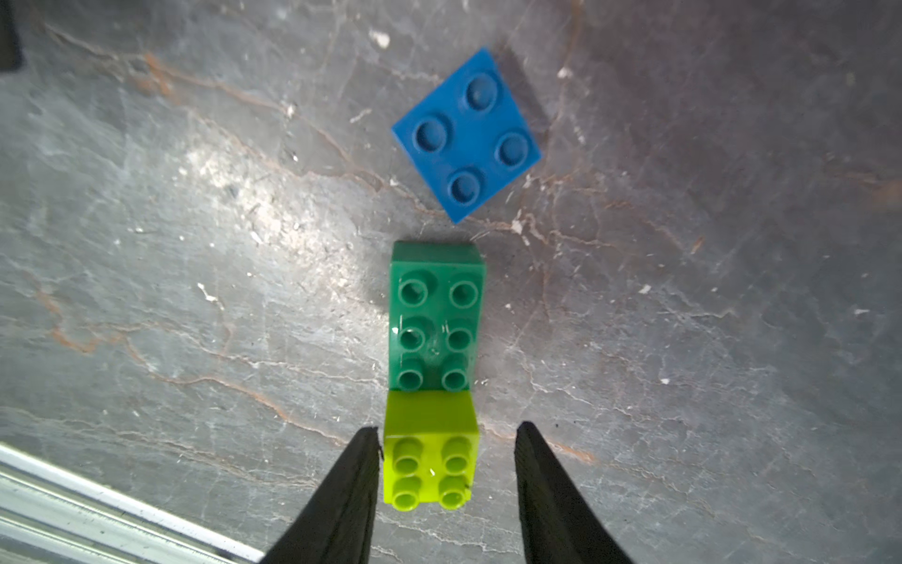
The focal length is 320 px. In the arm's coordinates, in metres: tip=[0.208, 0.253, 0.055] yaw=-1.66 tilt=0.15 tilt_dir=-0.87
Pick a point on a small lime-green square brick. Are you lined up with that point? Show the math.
Small lime-green square brick: pixel (430, 418)
Where the gripper would land: (443, 434)
Gap right in the picture ≈ -0.004 m
Gap up in the picture ≈ 0.002 m
Picture right, in the arm's axes = (cos(yaw), sin(yaw)) = (cos(-1.66), sin(-1.66)) = (-0.089, -0.996)
Picture up, in the arm's axes = (-sin(yaw), cos(yaw)) = (0.996, -0.089)
Move = gap right × picture right + gap up × picture up = -0.004 × (-0.089, -0.996) + 0.002 × (0.996, -0.089) = (0.002, 0.004) m
New position = tip + move = (0.208, 0.253) + (0.002, 0.004) = (0.210, 0.257) m
Length of the move = √(0.002² + 0.004²) = 0.004 m
Lined up (within 0.02 m)? 0.004 < 0.02, so yes
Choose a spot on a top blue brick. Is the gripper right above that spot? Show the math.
Top blue brick: pixel (465, 137)
Where the gripper would land: (443, 434)
Gap right in the picture ≈ 0.008 m
Gap up in the picture ≈ 0.083 m
Picture right, in the arm's axes = (cos(yaw), sin(yaw)) = (cos(-1.66), sin(-1.66)) = (-0.089, -0.996)
Picture up, in the arm's axes = (-sin(yaw), cos(yaw)) = (0.996, -0.089)
Move = gap right × picture right + gap up × picture up = 0.008 × (-0.089, -0.996) + 0.083 × (0.996, -0.089) = (0.082, -0.015) m
New position = tip + move = (0.208, 0.253) + (0.082, -0.015) = (0.290, 0.238) m
Length of the move = √(0.082² + (-0.015)²) = 0.083 m
Lined up (within 0.02 m)? 0.083 ≥ 0.02, so no
